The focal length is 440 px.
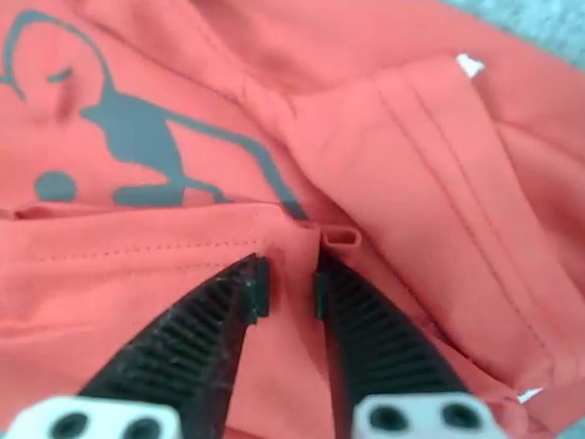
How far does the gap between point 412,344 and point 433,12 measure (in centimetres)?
7.5

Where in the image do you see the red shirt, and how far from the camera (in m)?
(426,176), 0.111 m

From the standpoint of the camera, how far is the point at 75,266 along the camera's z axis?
0.449 ft

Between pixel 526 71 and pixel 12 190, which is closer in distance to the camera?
pixel 526 71

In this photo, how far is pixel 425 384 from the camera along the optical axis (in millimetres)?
85

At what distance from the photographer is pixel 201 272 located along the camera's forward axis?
0.134 metres

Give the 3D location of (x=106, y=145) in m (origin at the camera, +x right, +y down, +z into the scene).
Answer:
(-0.051, -0.020, 0.122)

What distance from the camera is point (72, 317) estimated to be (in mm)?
142

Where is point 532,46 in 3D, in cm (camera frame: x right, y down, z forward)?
(5.6, -4.1, 10.4)

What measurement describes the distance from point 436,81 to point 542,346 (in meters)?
0.076

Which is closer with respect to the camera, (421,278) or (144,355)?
(144,355)

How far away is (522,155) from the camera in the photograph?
110 millimetres

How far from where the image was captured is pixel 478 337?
12.4 centimetres

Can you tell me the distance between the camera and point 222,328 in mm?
100

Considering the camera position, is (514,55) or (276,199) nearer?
(514,55)

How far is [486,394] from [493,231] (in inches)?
1.89

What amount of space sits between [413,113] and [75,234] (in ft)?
0.332

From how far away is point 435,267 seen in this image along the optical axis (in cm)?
12.0
